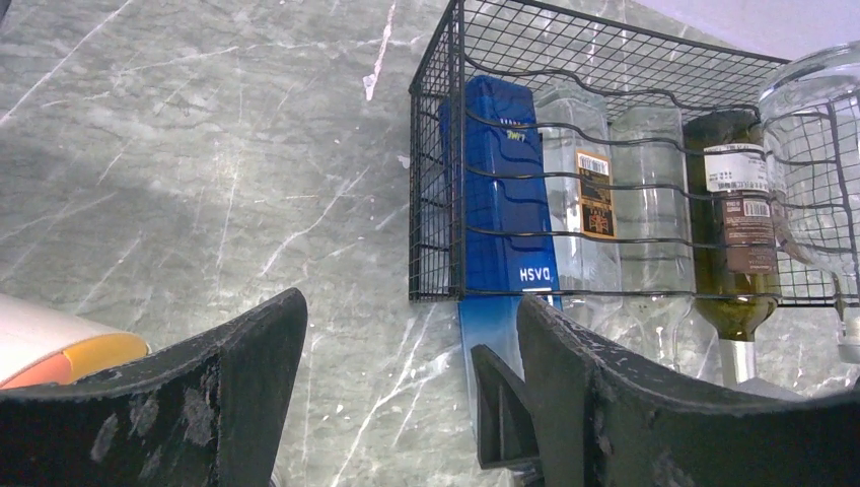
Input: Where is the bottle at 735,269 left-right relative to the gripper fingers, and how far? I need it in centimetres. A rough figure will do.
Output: The horizontal offset in the image from the tool tip to the bottle at 735,269 is 29 cm to the right.
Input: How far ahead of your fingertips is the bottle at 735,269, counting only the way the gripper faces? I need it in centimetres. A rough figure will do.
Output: In the pointing direction, the distance still to close between the jaws and the bottle at 735,269 is 16 cm.
